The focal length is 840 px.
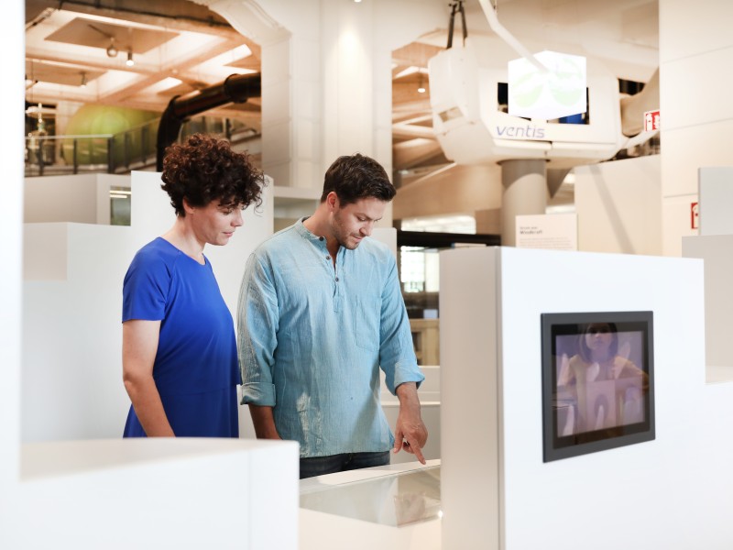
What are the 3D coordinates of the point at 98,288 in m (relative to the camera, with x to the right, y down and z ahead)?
(-1.13, 0.06, 3.54)

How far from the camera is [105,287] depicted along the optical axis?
356 cm

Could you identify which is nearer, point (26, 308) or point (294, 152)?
point (26, 308)

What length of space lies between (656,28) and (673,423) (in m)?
6.24

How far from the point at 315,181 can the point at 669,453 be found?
501 centimetres

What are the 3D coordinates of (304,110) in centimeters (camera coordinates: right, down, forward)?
(-50, -134, 684)

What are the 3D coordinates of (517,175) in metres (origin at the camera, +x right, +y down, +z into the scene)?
(1.35, -0.89, 7.53)

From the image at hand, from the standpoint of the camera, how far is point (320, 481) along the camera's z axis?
214 cm

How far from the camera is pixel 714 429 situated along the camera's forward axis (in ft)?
7.88

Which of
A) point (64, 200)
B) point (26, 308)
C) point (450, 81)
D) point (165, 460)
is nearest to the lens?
point (165, 460)

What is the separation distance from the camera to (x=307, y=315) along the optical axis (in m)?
2.27

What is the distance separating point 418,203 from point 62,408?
26.3 feet

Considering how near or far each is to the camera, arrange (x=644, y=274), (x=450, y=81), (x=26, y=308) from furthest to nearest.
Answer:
(x=450, y=81) > (x=26, y=308) > (x=644, y=274)

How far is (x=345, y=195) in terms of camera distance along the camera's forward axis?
228 cm

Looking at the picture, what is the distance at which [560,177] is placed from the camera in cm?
889

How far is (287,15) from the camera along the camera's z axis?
6.77 m

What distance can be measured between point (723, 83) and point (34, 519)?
5.20 metres

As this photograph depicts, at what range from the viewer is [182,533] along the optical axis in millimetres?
1232

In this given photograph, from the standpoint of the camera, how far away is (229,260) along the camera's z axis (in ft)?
13.4

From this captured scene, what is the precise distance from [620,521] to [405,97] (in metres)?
8.84

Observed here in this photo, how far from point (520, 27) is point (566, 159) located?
131 centimetres

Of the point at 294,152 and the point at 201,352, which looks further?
the point at 294,152

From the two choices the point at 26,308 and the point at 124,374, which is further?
the point at 26,308
